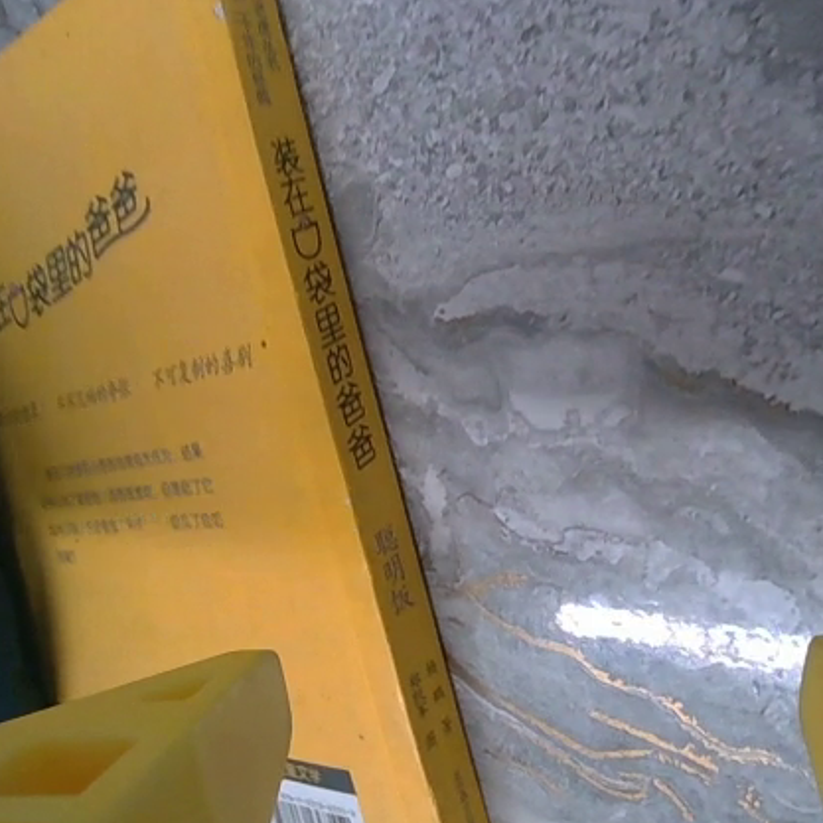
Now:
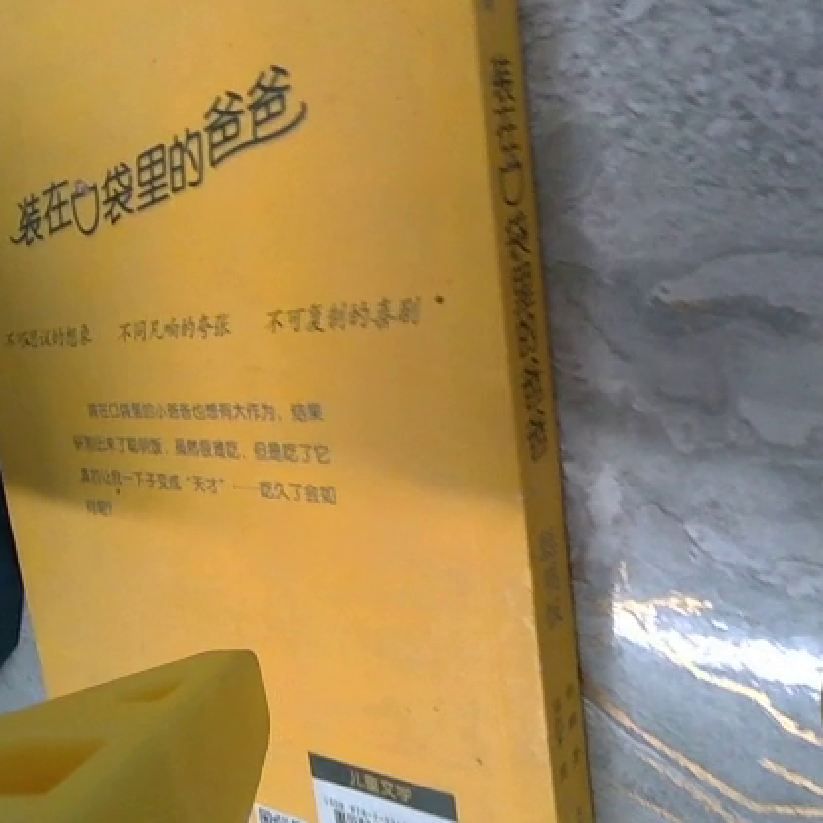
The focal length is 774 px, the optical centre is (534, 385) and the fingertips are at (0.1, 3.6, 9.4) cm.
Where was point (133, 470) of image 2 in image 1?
[84, 520]
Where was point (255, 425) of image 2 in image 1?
[159, 468]
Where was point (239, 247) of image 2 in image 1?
[129, 321]
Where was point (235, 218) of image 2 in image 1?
[118, 298]
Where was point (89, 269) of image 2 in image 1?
[29, 355]
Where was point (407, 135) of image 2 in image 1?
[221, 213]
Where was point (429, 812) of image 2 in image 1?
[335, 789]
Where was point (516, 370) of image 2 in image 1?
[330, 394]
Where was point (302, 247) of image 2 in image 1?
[169, 314]
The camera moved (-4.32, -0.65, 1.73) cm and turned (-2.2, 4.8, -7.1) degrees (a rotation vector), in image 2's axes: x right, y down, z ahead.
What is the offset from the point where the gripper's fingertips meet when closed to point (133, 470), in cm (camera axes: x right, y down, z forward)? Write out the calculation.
In image 1: (84, 520)
Lens distortion: small
Without the rotation = (84, 520) rotated by (2.2, -4.8, 7.1) degrees = (-17, 433)
Parallax in x = -17 - 133 = -150 px
Pixels from centre = -17 - 534 = -551 px
Depth = (focal length * move right - pixels from centre * move ahead) / parallax = (774 * (-4.32) - (-551) * 1.73) / (-150) = (-3343.68 - (-953.23)) / (-150) = -2390.45 / (-150) = 15.9 cm
Right of the camera = (x - centre x) * depth / focal length = (133 - 534) * 15.9 / 774 = -8.2 cm
Down from the camera = (y - centre y) * depth / focal length = (470 - 385) * 15.9 / 774 = 1.7 cm
From the fingertips = (right, down, depth) - fingertips = (-8.2, 1.7, 15.9) - (0.1, 3.6, 9.4) = (-8.3, -1.9, 6.5) cm
Between the fingers? no
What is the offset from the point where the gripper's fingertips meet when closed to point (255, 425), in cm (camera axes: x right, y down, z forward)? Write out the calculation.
In image 1: (159, 468)
Lens distortion: small
Without the rotation = (159, 468) rotated by (2.2, -4.8, 7.1) degrees = (70, 388)
Parallax in x = 70 - 255 = -185 px
Pixels from centre = 70 - 534 = -464 px
Depth = (focal length * move right - pixels from centre * move ahead) / parallax = (774 * (-4.32) - (-464) * 1.73) / (-185) = (-3343.68 - (-802.72)) / (-185) = -2540.96 / (-185) = 13.7 cm
Right of the camera = (x - centre x) * depth / focal length = (255 - 534) * 13.7 / 774 = -4.9 cm
Down from the camera = (y - centre y) * depth / focal length = (425 - 385) * 13.7 / 774 = 0.7 cm
From the fingertips = (right, down, depth) - fingertips = (-4.9, 0.7, 13.7) - (0.1, 3.6, 9.4) = (-5.0, -2.9, 4.3) cm
Between the fingers? no
